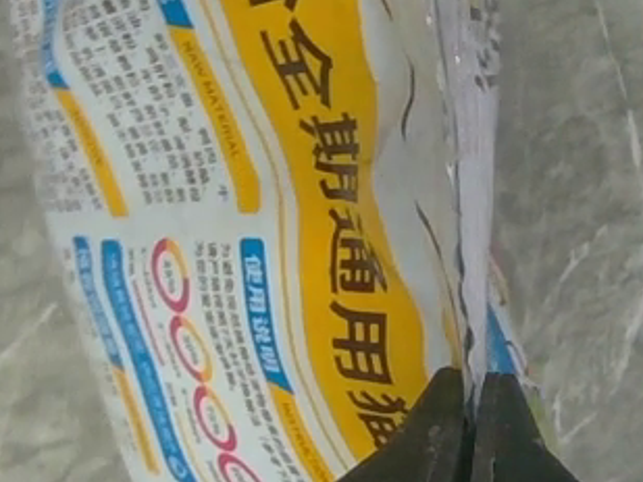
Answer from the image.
How far does the camera sit from pixel (325, 221)? In inches, please. Leave out the unit.

6.6

Which is nearer in depth, pixel (238, 269) or pixel (363, 235)?

pixel (363, 235)

Measure how much further back pixel (542, 217) is relative to pixel (448, 227). In inches, please. Leave out the unit.

13.0

distance camera pixel (533, 50)
In inches, please. Leave out the unit.

18.3

What's the depth of pixel (246, 242) in this frame? In inches, please. Leave out the unit.

7.5

